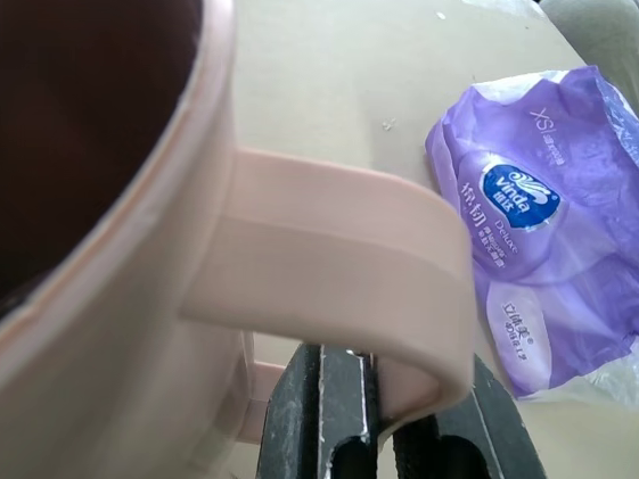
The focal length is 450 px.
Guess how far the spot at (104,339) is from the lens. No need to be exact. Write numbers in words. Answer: Five centimetres
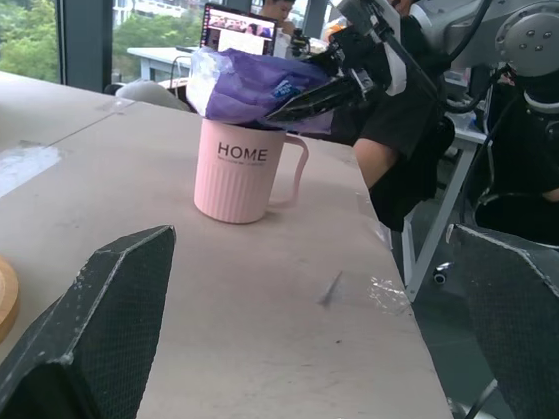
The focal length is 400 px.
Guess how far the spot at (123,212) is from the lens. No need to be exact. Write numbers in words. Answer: Thirty-six centimetres
